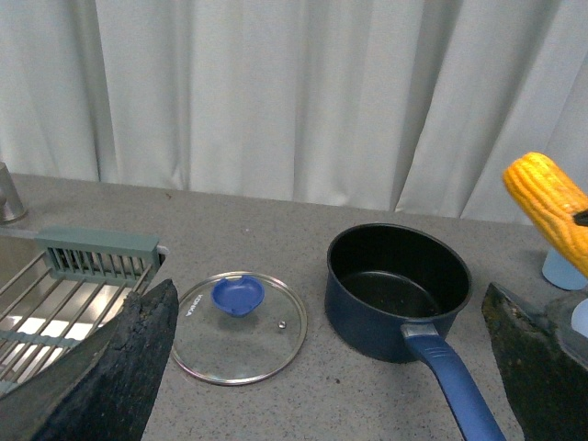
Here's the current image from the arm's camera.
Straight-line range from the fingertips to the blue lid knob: thirty-four centimetres.
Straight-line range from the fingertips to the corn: thirty-three centimetres.
